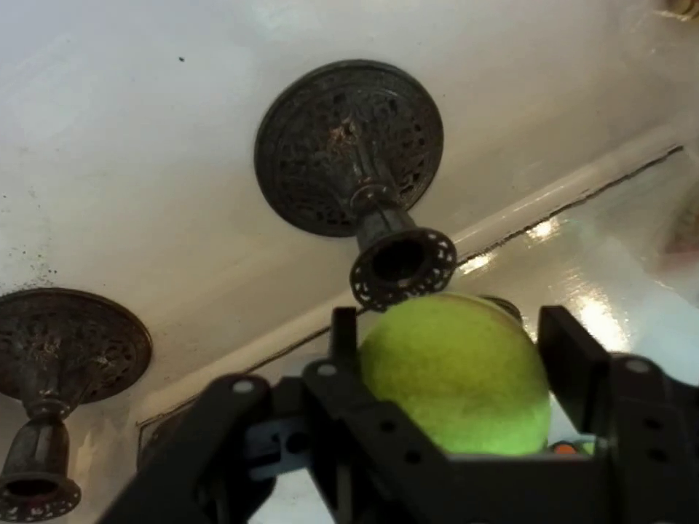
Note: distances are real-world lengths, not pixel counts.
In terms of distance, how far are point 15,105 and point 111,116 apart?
1.36 inches

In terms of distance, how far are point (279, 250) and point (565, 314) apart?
6.79 inches

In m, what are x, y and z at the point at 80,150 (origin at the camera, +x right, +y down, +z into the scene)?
(-0.115, -0.048, 0.230)

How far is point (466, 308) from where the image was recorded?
0.154 meters

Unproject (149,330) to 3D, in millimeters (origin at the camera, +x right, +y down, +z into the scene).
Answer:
(-115, 39, 309)

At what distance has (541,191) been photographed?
30.5 centimetres

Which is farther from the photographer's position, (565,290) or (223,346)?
(565,290)

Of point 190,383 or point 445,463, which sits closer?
point 445,463

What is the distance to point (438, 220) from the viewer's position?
30.3 centimetres

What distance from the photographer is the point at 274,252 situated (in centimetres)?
29.1

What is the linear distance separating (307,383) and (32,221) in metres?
0.194

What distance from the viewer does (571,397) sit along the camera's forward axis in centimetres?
14.0

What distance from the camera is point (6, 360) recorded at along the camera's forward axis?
28.8 cm

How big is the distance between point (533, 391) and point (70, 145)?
205mm

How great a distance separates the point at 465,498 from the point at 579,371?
0.073 meters

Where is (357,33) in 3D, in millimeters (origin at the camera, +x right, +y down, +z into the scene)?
(3, -95, 222)

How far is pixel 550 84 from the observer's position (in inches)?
10.21

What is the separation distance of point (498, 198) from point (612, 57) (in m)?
0.087

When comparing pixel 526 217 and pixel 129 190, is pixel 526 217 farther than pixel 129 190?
Yes

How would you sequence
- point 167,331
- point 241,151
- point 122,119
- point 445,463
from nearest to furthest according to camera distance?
1. point 445,463
2. point 122,119
3. point 241,151
4. point 167,331

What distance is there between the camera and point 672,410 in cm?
9.9

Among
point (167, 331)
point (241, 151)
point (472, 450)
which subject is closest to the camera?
point (472, 450)

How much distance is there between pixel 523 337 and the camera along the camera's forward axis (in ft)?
0.501
